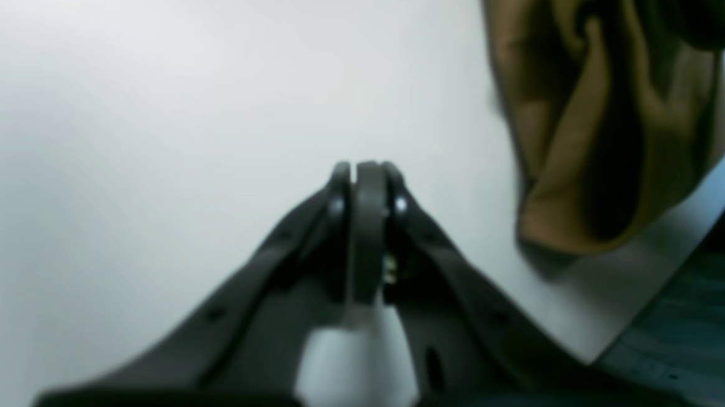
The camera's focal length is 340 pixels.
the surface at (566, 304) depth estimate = 7.9 in
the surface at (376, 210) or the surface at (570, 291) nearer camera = the surface at (376, 210)
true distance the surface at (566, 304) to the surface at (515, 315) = 6.6 in
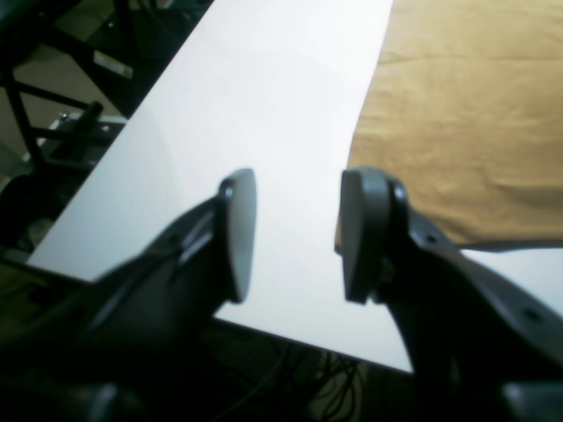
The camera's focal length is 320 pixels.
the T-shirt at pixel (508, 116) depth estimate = 9.3 in
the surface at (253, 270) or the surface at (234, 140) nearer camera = the surface at (253, 270)
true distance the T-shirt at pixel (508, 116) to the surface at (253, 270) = 9.0 in
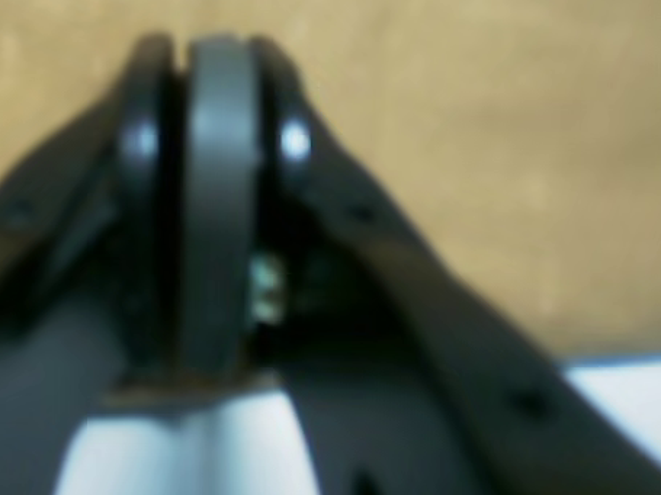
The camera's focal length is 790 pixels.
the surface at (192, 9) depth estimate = 5.2 in
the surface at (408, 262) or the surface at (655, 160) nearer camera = the surface at (408, 262)
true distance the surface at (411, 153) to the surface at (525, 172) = 1.0 in
